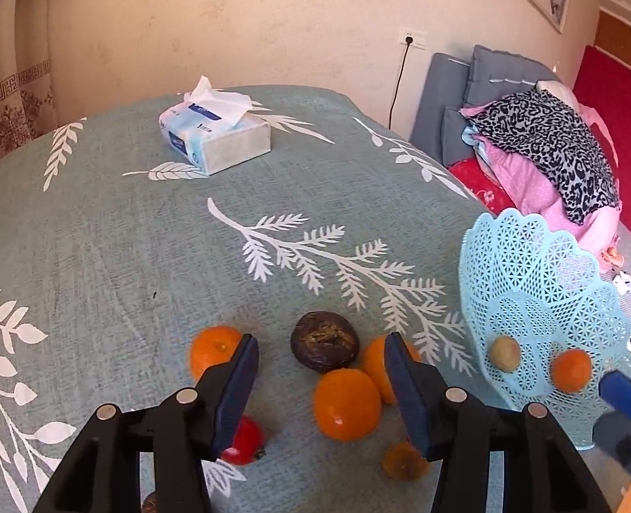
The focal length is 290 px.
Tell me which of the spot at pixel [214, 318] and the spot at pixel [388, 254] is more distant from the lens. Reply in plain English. Looks like the spot at pixel [388, 254].
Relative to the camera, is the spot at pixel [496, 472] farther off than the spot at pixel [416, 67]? No
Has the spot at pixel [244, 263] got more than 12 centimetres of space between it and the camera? Yes
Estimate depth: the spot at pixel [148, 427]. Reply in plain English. I'd say 6.3 centimetres.
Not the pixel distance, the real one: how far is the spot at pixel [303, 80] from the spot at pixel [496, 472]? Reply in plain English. Roughly 128.5 centimetres.
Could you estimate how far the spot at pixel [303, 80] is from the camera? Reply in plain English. I'd say 104.7 centimetres.
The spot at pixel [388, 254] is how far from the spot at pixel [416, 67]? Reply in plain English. The distance is about 142.1 centimetres.
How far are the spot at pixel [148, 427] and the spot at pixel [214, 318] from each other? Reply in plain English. I'd say 12.3 centimetres.
